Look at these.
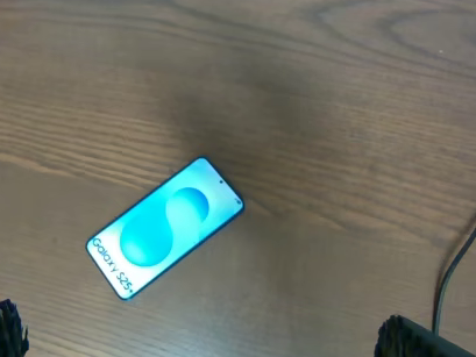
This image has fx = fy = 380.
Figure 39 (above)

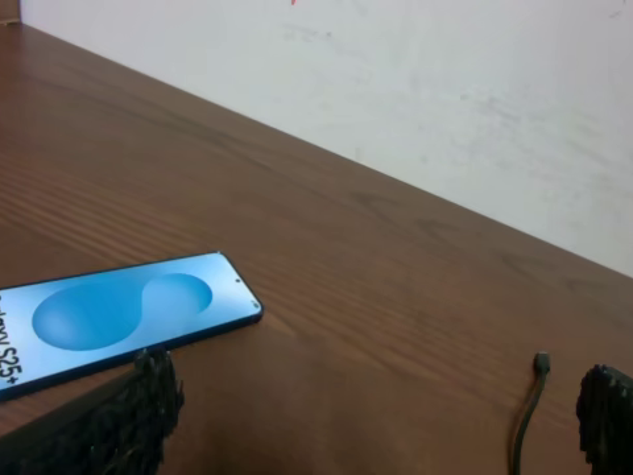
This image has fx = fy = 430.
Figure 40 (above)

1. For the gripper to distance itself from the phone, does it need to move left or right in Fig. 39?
right
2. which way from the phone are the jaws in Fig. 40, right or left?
right
